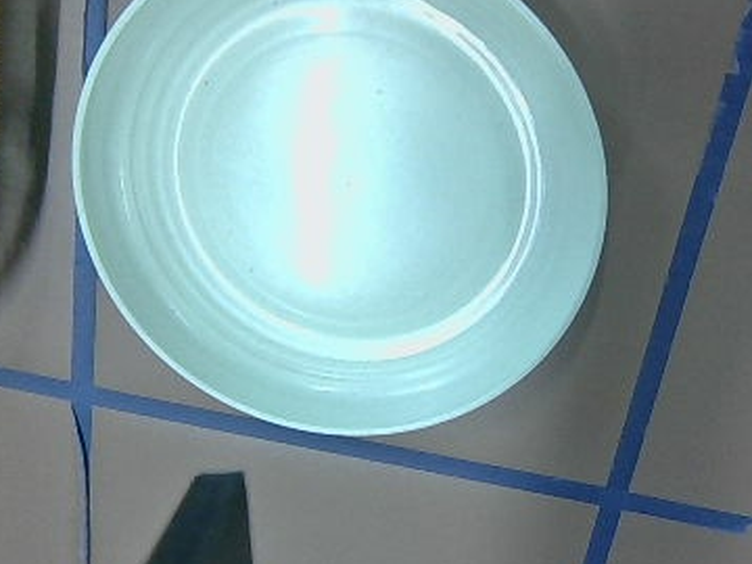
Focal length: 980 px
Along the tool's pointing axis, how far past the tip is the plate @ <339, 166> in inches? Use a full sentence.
The along-axis distance from the fingertips to the plate @ <339, 166> works out to 8.9 inches.

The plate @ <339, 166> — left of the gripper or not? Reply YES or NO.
YES

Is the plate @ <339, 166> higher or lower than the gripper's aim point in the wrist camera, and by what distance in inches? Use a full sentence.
In the gripper's frame, the plate @ <339, 166> sits relative to its pointing line, up or down, at 1.1 inches up.

